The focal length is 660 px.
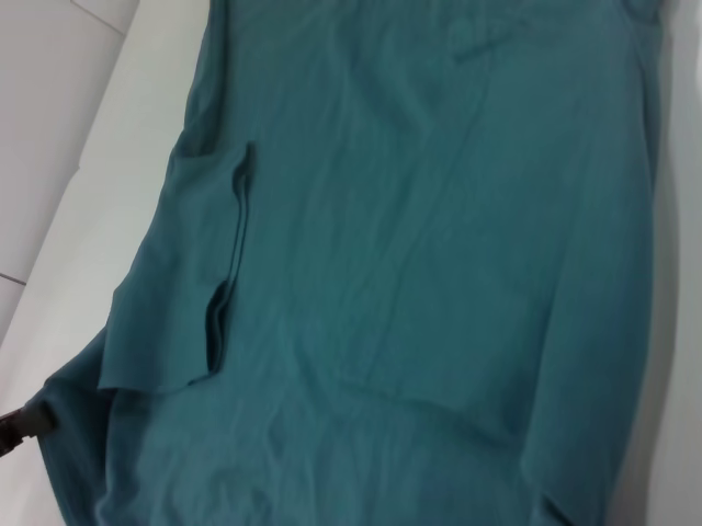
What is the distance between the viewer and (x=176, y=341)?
0.462 m

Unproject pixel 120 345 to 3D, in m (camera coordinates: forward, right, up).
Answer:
(0.482, -0.171, -0.058)

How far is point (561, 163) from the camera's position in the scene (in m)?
0.277

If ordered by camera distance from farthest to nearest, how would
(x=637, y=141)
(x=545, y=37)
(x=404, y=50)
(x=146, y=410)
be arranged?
1. (x=146, y=410)
2. (x=404, y=50)
3. (x=545, y=37)
4. (x=637, y=141)

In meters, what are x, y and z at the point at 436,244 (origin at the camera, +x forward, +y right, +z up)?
(0.317, 0.038, 0.010)

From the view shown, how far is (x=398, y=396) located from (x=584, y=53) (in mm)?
170

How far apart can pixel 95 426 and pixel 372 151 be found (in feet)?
0.961

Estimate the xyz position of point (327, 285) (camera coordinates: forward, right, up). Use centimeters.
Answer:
(36.9, -1.7, -1.1)

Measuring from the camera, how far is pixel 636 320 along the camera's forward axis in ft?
0.769

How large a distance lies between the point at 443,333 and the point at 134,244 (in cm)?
40.2

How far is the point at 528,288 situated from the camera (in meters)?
0.272

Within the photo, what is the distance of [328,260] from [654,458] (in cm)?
20.2

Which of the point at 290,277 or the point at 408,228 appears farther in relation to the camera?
the point at 290,277

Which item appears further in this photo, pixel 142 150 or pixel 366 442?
pixel 142 150

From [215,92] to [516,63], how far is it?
32.7cm

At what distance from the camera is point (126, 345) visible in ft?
1.576

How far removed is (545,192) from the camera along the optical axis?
27.9 centimetres

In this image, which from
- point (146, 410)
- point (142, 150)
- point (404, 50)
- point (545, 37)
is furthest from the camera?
point (142, 150)

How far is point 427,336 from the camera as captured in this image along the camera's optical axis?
0.303 meters

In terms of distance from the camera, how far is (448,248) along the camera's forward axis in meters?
0.311

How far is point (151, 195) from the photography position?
2.067 ft

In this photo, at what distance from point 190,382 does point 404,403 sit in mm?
191

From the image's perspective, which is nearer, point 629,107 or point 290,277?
point 629,107
